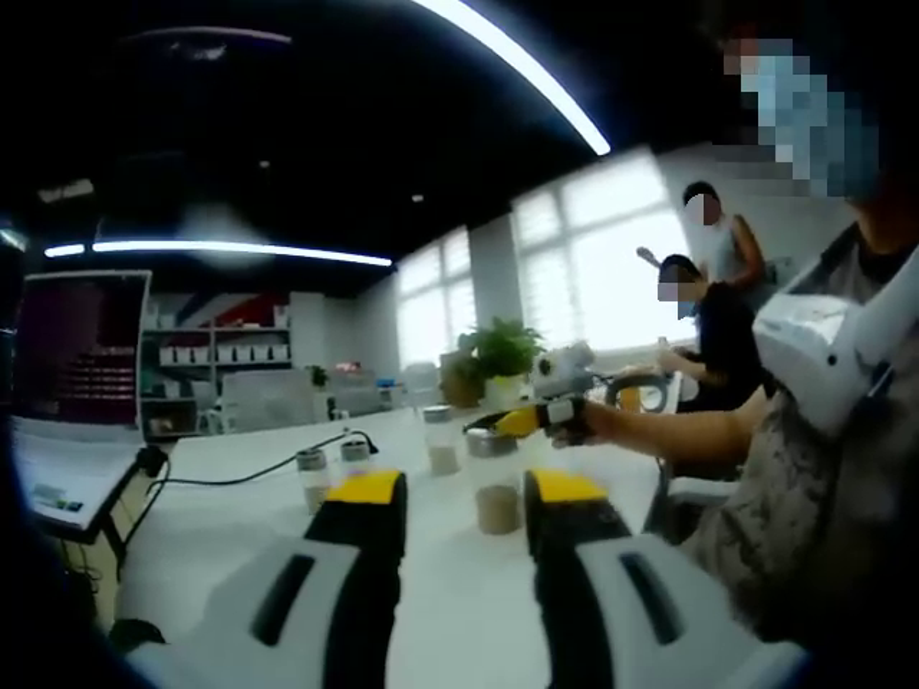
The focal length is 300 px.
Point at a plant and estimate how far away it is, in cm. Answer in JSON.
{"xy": [506, 348], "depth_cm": 116.7}
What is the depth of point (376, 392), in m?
2.44
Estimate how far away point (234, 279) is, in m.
4.03
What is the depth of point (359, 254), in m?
4.00
